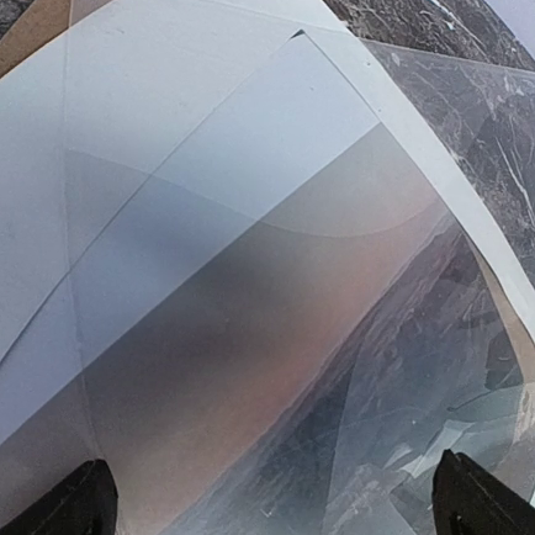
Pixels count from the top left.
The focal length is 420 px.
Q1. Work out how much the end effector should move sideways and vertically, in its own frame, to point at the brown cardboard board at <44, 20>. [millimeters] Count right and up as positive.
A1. -69, 112

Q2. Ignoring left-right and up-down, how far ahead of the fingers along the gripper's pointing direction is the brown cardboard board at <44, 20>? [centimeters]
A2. 5.8

